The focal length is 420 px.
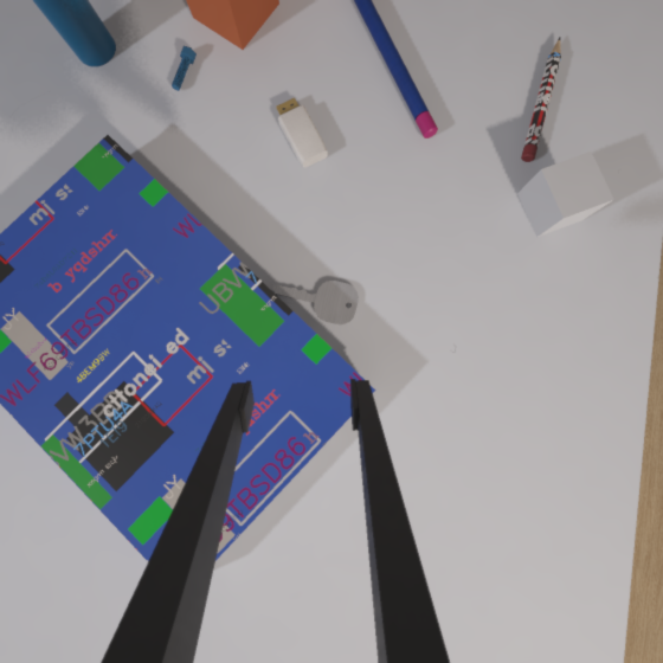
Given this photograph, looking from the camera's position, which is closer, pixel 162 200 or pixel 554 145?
pixel 162 200

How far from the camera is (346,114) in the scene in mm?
289

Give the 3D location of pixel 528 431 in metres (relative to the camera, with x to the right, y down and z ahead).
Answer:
(0.124, 0.063, 0.263)

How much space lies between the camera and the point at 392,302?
10.76 inches

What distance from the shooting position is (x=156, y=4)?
300 mm

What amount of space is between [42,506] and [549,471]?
1.040ft

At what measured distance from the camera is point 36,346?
0.248 m

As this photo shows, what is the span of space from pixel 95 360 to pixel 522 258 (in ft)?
0.904

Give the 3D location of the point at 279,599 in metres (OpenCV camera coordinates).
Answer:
(-0.031, 0.162, 0.253)

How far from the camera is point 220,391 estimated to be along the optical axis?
24.4cm

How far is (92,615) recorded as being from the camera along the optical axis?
25.2cm

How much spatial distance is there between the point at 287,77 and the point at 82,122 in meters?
0.145

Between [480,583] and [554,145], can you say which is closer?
[480,583]

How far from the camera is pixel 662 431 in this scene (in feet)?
3.079

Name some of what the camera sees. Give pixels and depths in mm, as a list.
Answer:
- plug (301, 133): 277 mm
- pencil (542, 103): 280 mm
- key (327, 301): 270 mm
- bolt (184, 66): 287 mm
- cylinder (79, 30): 266 mm
- pen (397, 68): 282 mm

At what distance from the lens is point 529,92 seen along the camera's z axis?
0.950 ft

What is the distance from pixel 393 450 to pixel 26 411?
22.0 cm

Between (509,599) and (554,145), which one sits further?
(554,145)
